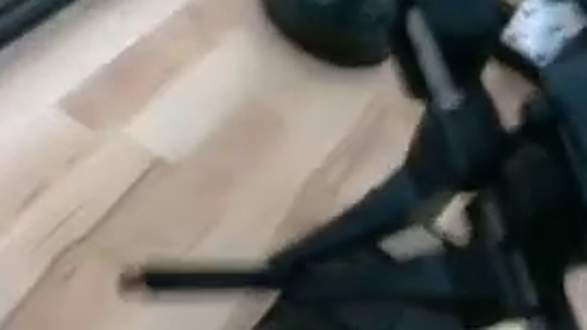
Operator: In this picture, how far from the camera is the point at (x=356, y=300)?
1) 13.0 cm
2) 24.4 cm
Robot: 2
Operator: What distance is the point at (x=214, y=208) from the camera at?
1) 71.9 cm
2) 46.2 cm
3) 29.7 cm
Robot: 2
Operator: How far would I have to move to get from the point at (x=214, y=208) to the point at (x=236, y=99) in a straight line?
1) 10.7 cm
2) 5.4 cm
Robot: 1
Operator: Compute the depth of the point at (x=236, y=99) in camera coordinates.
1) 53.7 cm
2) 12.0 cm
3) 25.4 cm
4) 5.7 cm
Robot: 1
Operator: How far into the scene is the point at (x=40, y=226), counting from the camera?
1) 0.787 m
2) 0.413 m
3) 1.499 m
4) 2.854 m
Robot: 2
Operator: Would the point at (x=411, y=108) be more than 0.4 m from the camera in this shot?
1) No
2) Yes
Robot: 2
